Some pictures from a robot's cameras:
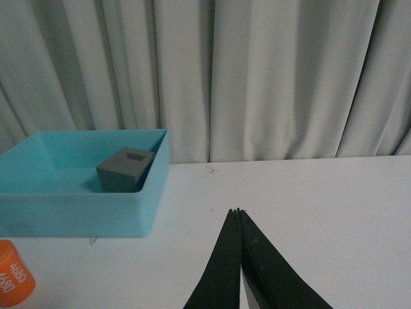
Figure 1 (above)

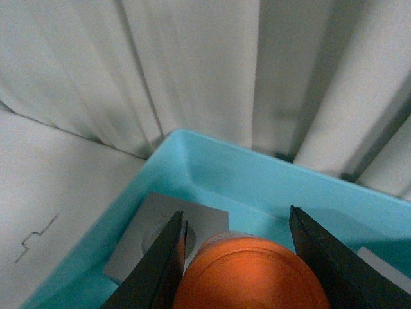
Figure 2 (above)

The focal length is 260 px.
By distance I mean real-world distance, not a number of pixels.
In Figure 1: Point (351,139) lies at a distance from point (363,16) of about 280 mm.
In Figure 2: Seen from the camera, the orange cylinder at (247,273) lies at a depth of 69 mm.
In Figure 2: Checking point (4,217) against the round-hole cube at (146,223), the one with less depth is the round-hole cube at (146,223).
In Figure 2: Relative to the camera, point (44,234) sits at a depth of 338 mm.
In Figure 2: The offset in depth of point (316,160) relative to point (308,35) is 65 mm.
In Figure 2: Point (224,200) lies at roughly 358 mm from the camera.
